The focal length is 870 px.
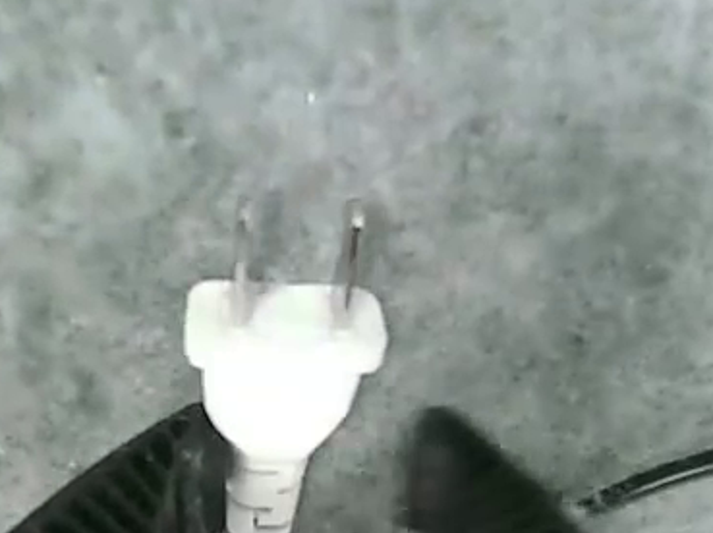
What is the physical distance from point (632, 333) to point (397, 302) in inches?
1.38

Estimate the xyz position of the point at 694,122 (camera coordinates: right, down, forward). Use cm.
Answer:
(4.3, -1.8, 11.6)

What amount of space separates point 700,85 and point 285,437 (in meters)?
0.069

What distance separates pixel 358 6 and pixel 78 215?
0.043 m

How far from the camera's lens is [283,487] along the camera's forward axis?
0.116 meters

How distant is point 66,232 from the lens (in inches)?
4.26

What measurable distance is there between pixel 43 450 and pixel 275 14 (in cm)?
6.7

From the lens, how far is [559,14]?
10.8cm

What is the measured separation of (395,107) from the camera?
4.29 inches

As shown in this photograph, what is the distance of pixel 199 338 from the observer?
0.365 feet

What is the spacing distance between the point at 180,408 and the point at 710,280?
76 millimetres

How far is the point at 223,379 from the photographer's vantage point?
110mm

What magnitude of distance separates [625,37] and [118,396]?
0.080 m

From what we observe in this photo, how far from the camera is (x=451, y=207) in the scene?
0.115m

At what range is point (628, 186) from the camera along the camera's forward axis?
11.8 cm

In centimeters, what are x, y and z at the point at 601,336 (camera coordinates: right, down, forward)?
(3.5, 1.0, 12.6)

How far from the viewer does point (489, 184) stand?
115 millimetres

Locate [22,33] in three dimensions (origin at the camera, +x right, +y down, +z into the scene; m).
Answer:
(-0.038, -0.027, 0.099)
